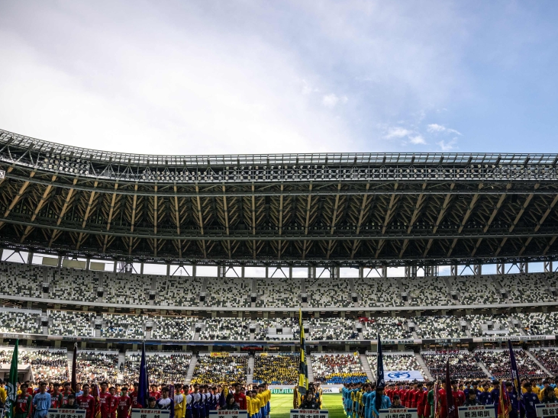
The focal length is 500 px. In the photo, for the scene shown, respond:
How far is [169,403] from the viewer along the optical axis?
15.7 m

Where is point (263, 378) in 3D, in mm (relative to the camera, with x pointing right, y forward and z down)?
(-1572, 51794, 17733)

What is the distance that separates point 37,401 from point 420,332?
46.5m

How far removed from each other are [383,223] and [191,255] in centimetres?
2291

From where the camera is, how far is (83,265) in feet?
201

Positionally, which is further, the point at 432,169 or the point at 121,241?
the point at 121,241

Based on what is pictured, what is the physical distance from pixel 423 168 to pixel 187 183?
67.0ft

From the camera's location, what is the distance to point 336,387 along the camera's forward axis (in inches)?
1982

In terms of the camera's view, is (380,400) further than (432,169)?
No

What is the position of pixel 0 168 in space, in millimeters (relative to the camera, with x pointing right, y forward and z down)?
(-21207, 40163, -3018)

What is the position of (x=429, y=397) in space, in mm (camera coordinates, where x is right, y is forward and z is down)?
(5737, 18448, 7191)

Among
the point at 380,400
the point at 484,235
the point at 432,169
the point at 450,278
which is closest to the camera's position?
the point at 380,400

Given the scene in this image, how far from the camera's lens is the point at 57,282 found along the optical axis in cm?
5757

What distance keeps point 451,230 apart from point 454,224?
1.15 meters

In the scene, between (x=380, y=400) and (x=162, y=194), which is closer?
(x=380, y=400)

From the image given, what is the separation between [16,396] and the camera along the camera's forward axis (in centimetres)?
1571

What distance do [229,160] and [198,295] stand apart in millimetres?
23715

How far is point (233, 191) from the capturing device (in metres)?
45.2

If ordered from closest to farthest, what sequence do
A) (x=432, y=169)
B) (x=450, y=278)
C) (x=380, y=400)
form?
(x=380, y=400) → (x=432, y=169) → (x=450, y=278)

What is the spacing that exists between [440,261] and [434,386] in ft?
145

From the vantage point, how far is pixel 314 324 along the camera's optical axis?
193 feet

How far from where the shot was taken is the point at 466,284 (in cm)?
6039

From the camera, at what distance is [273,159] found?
4282 cm
